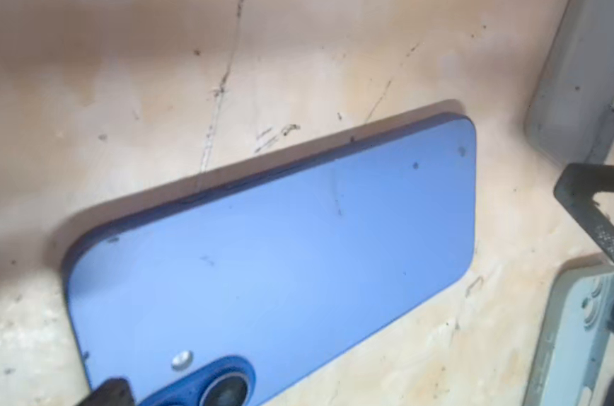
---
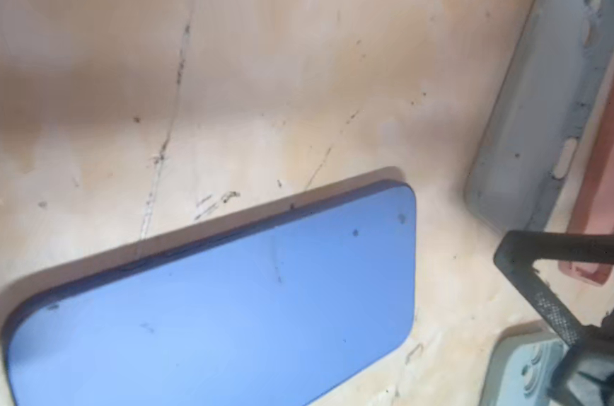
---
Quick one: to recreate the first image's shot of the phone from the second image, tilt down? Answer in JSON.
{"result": "yes"}

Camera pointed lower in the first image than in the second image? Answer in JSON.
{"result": "yes"}

